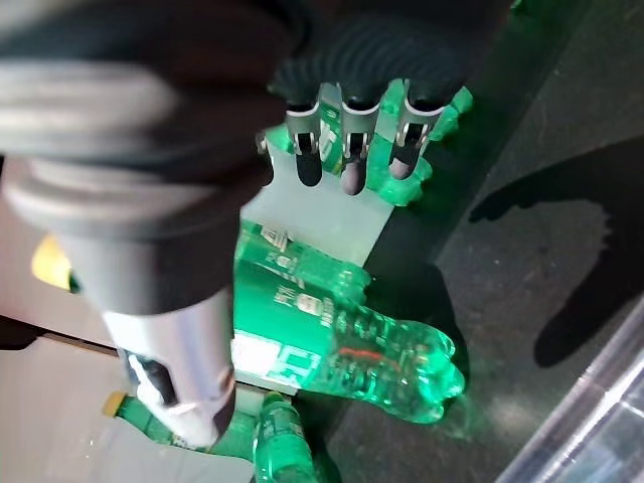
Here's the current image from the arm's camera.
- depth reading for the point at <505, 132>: 25 centimetres.
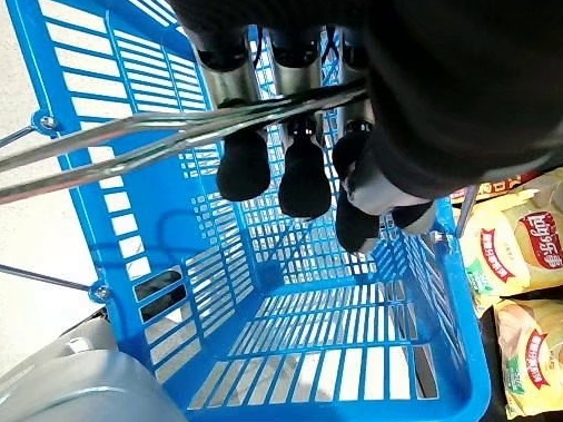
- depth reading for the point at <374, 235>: 14 centimetres.
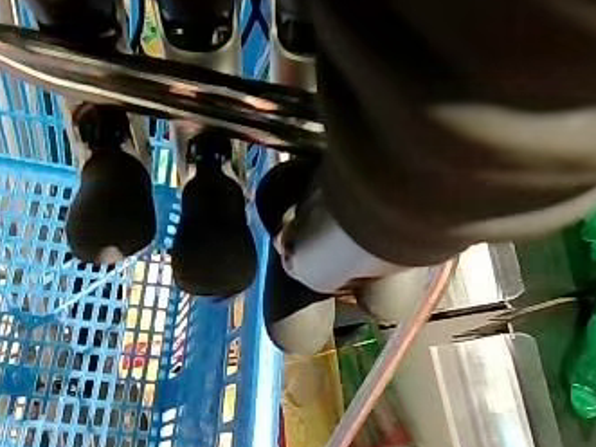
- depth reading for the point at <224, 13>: 11 centimetres.
